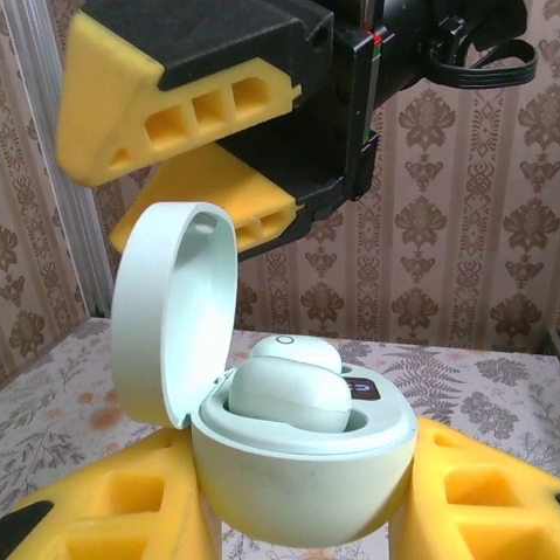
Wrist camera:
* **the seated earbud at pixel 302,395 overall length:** 2.0 cm.
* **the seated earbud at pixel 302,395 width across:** 1.0 cm.
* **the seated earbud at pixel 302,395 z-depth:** 7.1 cm.
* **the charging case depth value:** 6.2 cm.
